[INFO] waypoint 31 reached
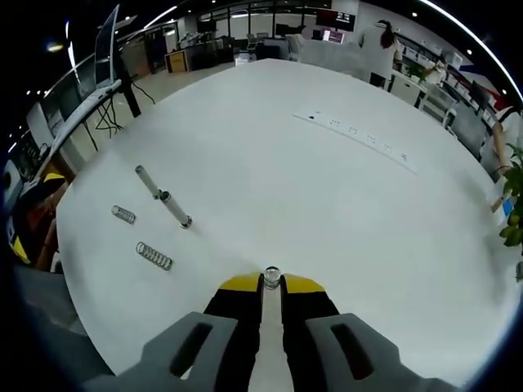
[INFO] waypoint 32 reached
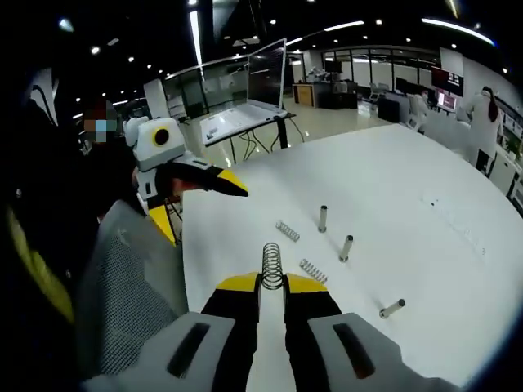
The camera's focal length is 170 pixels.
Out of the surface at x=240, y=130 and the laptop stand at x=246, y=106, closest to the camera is the surface at x=240, y=130.
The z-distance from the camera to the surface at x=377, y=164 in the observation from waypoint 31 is 258mm.
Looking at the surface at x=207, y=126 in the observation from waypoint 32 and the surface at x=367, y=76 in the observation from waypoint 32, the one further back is the surface at x=367, y=76 in the observation from waypoint 32.
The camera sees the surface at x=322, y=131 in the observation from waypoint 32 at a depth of 2908mm.
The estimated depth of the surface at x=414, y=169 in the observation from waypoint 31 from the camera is 259mm.
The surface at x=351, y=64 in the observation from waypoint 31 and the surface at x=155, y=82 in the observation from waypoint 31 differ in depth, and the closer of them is the surface at x=351, y=64 in the observation from waypoint 31.
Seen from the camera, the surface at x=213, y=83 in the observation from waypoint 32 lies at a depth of 4802mm.
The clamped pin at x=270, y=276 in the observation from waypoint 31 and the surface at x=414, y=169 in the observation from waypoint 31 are 351mm apart.
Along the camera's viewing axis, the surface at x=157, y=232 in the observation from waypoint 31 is 185mm out.
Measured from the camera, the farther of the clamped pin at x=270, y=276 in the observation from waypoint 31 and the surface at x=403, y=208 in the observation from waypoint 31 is the surface at x=403, y=208 in the observation from waypoint 31.
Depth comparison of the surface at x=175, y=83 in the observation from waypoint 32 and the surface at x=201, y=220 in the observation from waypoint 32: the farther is the surface at x=175, y=83 in the observation from waypoint 32.
